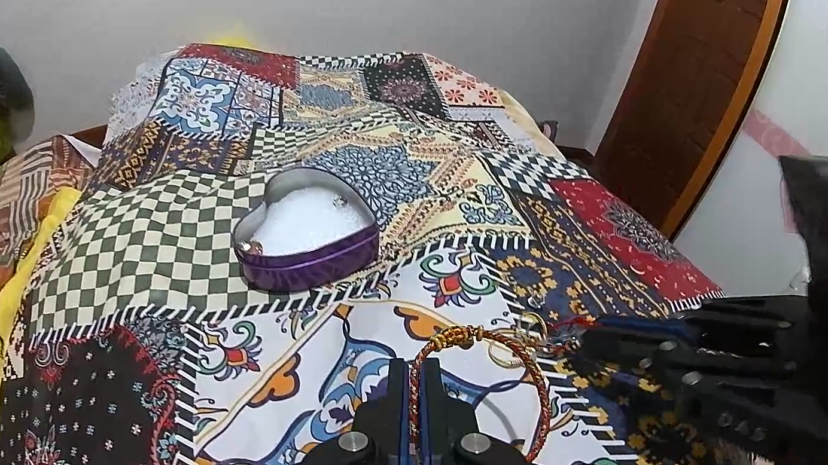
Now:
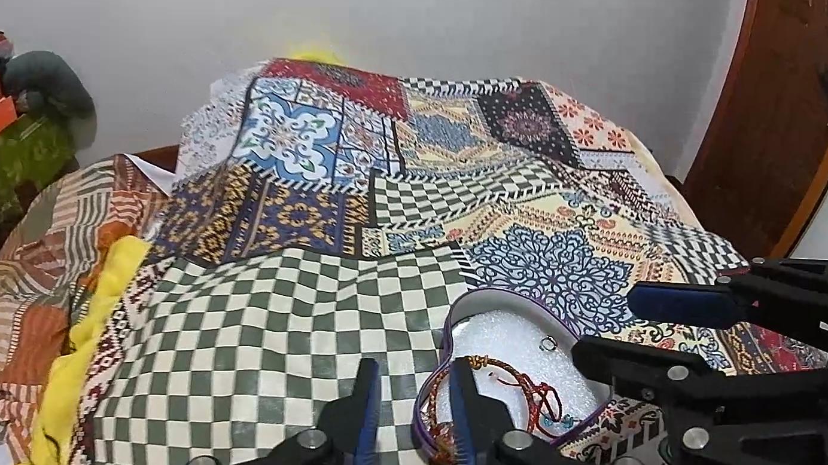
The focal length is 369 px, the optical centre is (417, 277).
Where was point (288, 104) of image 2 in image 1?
[194, 77]
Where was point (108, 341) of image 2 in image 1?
[48, 250]
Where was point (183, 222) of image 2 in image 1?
[109, 169]
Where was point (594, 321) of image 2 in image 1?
[395, 198]
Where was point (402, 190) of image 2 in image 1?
[277, 137]
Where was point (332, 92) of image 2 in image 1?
[232, 68]
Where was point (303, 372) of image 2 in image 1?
[174, 232]
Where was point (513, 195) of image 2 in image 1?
[357, 128]
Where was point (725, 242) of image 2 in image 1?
[569, 163]
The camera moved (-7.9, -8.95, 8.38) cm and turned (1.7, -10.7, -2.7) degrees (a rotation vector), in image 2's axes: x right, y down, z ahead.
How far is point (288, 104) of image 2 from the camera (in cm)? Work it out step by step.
In image 1: (194, 77)
Lens distortion: too large to triangulate
Depth ≈ 41.3 cm
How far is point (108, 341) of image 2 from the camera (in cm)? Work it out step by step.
In image 1: (48, 250)
Lens distortion: too large to triangulate
Depth ≈ 21.8 cm
